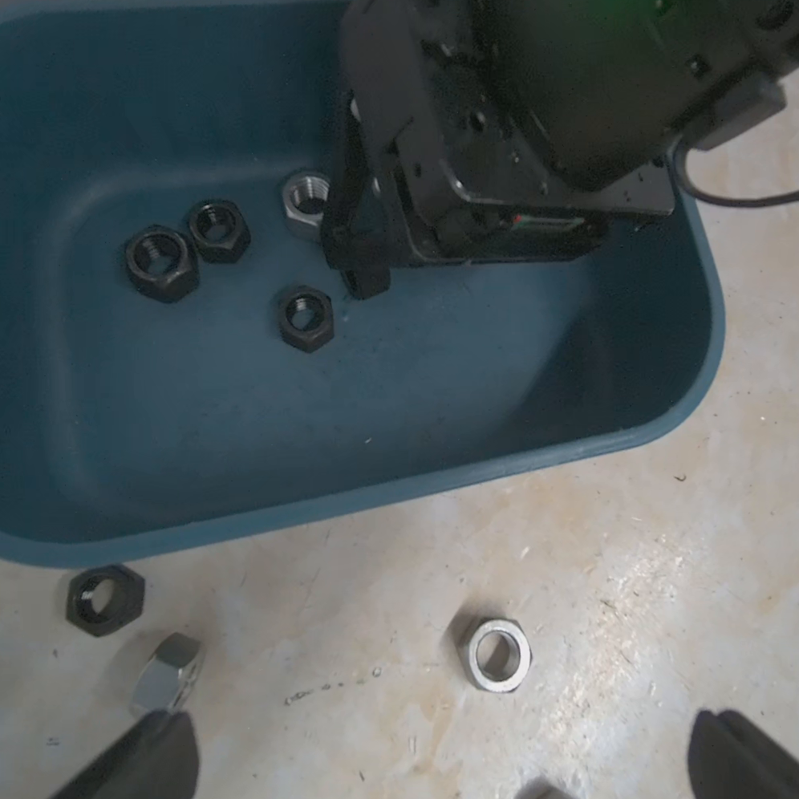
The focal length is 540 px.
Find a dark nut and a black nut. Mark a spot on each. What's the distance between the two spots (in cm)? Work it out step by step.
Dark nut: at (218, 226), depth ≈ 22.1 cm
Black nut: at (160, 260), depth ≈ 21.2 cm
Offset across the image ≈ 2.5 cm
Depth offset = 22.1 − 21.2 = 0.9 cm
Distance = √(offset across the image² + depth offset²) = √(2.5² + 0.9²) = 2.7 cm
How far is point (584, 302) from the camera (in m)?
0.238
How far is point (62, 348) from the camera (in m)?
0.199
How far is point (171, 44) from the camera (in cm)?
17.8
